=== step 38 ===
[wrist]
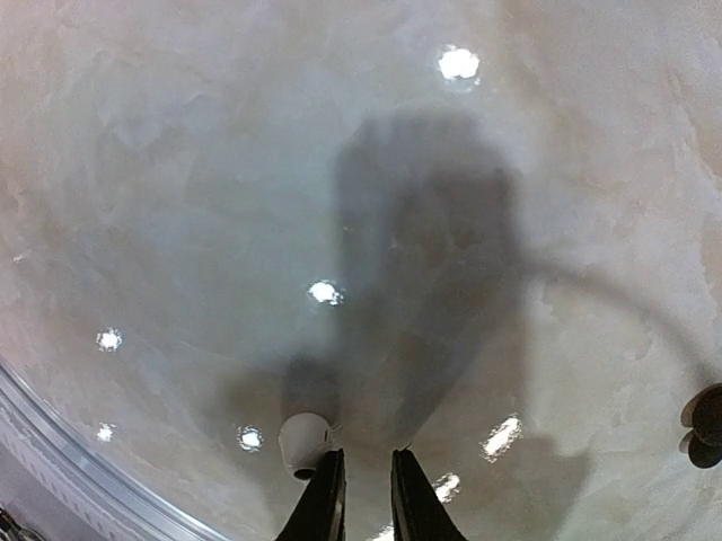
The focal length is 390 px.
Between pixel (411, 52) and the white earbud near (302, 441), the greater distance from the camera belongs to the white earbud near (302, 441).
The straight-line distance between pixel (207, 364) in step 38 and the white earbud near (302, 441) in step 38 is 36 mm.
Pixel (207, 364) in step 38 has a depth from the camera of 104 mm.
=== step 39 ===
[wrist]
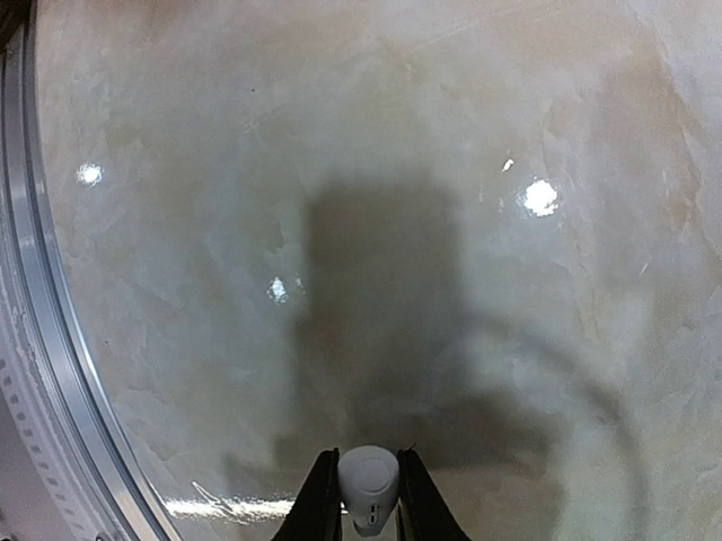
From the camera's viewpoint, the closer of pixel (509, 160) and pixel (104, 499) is pixel (509, 160).
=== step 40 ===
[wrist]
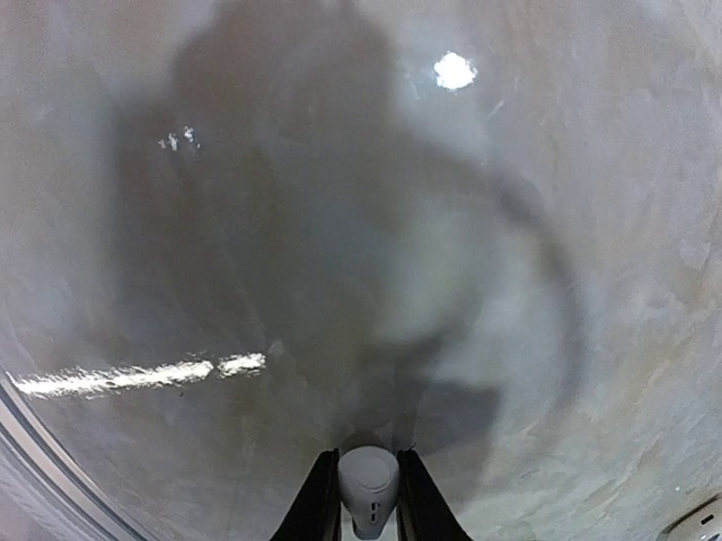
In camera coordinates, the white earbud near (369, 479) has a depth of 80 mm.
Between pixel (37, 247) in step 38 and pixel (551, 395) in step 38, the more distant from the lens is pixel (37, 247) in step 38.
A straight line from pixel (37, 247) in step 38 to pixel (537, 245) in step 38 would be 161 mm long.
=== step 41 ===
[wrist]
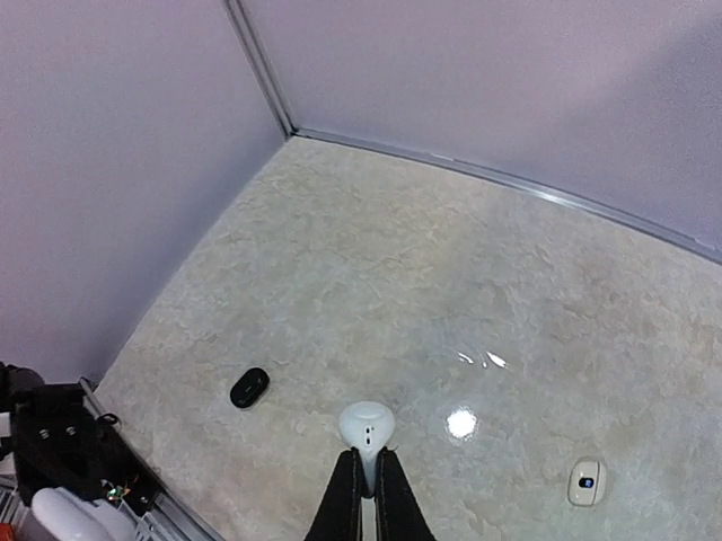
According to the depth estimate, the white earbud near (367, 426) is 95 mm from the camera.
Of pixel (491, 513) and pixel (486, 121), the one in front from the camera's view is pixel (491, 513).
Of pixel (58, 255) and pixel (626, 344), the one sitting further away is pixel (58, 255).
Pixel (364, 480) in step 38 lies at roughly 107 mm from the camera.
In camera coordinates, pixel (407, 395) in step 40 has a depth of 87 mm.
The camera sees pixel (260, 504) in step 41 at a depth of 434 mm.
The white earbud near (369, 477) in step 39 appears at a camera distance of 80 mm.
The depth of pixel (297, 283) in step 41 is 616 mm.
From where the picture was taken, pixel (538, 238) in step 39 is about 83 mm away.
